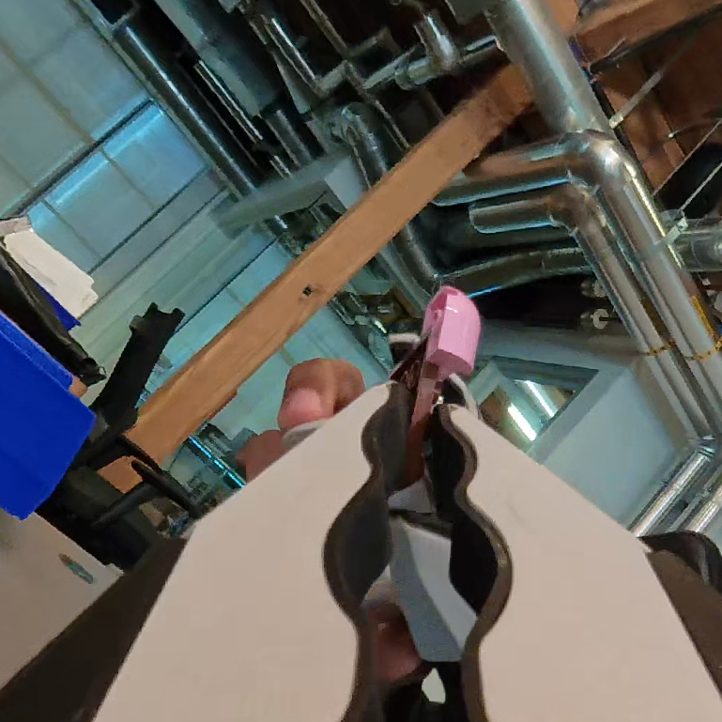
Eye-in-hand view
Find the distance between the surface at (415,715) and the camera. Use m. Reply in plain English.

About 0.37 m from the camera.

nearer the camera? the surface at (123,468) or the surface at (305,622)
Reply in plain English.

Looks like the surface at (305,622).

What's the distance from my viewpoint to the pink brick at (452,333)? Use m. Reply in plain English.

About 0.15 m from the camera.

What is the depth value of the surface at (659,468)? Use m. Reply in plain English.

About 3.56 m.

I'd like the distance from the camera to the surface at (426,250). Use m. Reply in plain English.

It's roughly 4.58 m from the lens.

